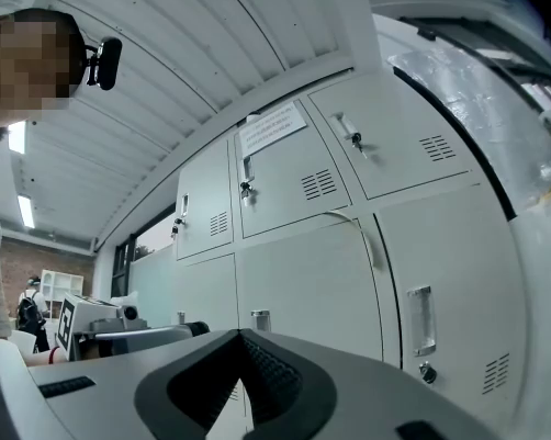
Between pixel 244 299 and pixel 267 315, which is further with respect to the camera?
pixel 244 299

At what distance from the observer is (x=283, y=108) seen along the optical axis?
1.763ft

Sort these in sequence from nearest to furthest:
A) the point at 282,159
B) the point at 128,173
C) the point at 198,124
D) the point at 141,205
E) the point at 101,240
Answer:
the point at 282,159 < the point at 198,124 < the point at 128,173 < the point at 141,205 < the point at 101,240

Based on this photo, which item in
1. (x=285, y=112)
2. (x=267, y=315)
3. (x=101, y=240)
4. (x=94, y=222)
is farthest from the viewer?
(x=101, y=240)

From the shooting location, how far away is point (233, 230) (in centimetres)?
44.3

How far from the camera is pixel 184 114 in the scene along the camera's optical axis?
1.360 meters

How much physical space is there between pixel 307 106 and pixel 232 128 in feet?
3.793

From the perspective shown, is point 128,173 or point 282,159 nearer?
point 282,159

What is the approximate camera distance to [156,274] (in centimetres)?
171.6

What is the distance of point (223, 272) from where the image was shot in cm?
40.5

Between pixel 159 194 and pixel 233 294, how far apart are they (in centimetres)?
212.1

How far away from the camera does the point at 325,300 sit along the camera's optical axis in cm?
28.8

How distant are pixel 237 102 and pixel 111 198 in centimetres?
237.8

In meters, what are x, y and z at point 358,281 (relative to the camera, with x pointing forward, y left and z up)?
(0.281, -0.153, -0.105)

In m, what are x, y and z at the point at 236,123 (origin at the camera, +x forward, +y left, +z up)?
(1.400, 0.317, 0.881)

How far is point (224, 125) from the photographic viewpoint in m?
1.422

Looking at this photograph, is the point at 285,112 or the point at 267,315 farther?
the point at 285,112

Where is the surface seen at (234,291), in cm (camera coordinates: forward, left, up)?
(37.0, 9.7, -17.4)

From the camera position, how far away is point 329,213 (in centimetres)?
35.2

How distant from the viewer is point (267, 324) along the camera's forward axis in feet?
0.996

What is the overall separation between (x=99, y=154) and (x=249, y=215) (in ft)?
7.324

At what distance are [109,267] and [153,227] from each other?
184.7 centimetres

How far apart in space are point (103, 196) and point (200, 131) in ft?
6.469
